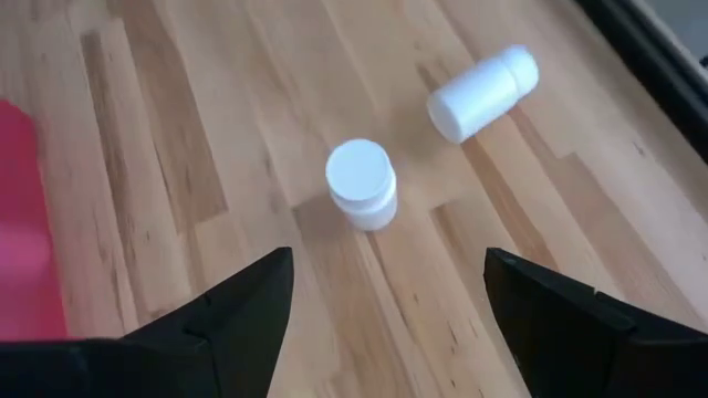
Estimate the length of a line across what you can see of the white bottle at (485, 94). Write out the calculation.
True size ≈ 3.8 cm
Endpoints: (469, 70), (500, 116)
Apparent size = sqrt((500 - 469)^2 + (116 - 70)^2) = 55 px
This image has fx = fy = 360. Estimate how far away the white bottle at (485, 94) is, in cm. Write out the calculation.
Depth = focal length * true size / apparent size = 360 * 3.8 / 55 = 24.9 cm
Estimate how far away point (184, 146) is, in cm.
29.2
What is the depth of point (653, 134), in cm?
25.2
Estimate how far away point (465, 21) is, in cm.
29.5
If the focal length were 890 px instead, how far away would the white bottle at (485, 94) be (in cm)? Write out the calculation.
Depth = focal length * true size / apparent size = 890 * 3.8 / 55 = 61.5 cm
